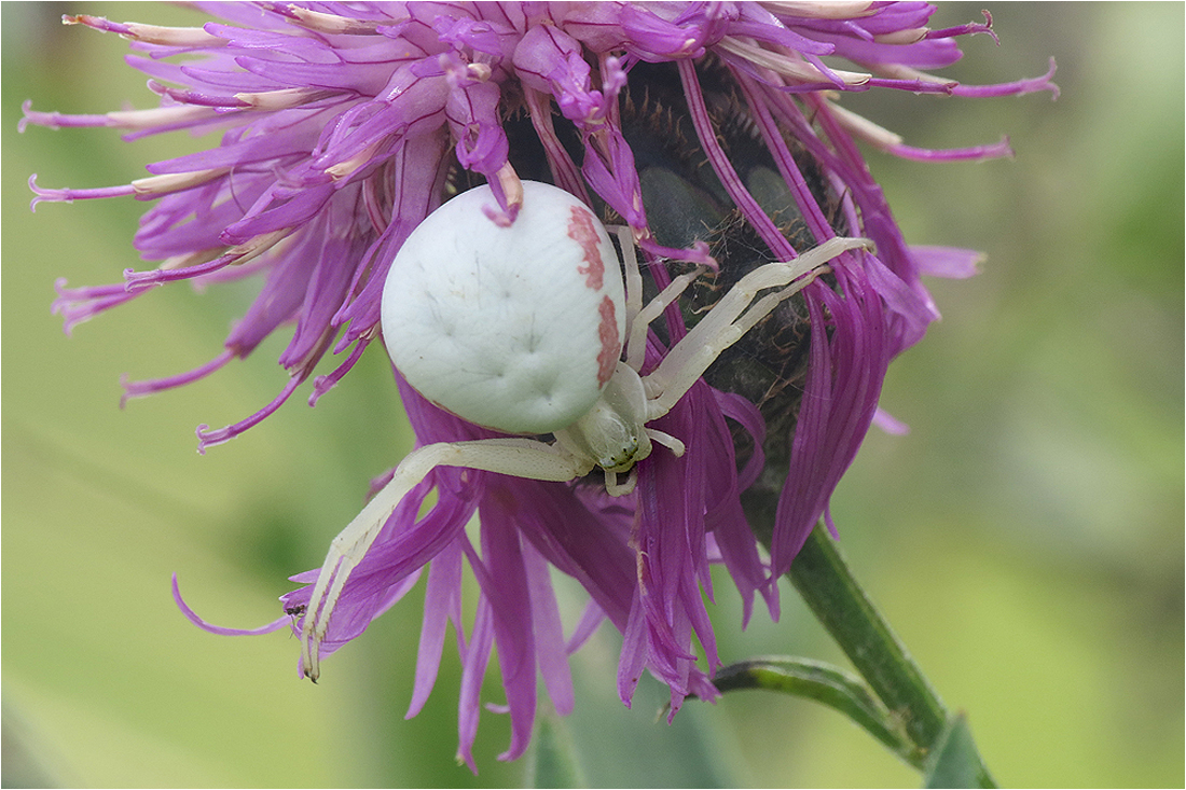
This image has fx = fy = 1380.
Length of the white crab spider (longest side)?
0.8 inches.
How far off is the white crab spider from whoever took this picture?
1.6 inches.
